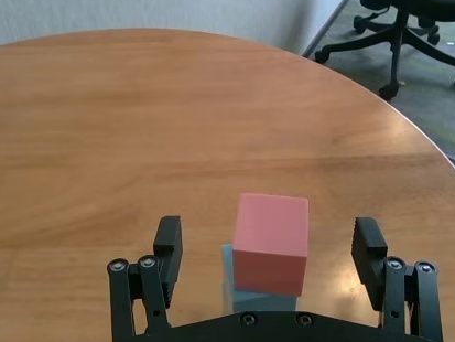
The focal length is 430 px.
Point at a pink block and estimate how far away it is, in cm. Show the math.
Pixel: (271, 236)
Edges: (233, 241), (306, 247)
Span in the image = √((306 - 233)² + (247 - 241)²) = 73 px
Physical span ≈ 2.6 cm
Distance from the camera = focal length · physical span / span in the image = 430 · 2.6 / 73 = 15.3 cm
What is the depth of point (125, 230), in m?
0.288
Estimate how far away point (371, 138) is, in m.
0.358
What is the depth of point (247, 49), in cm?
47.7
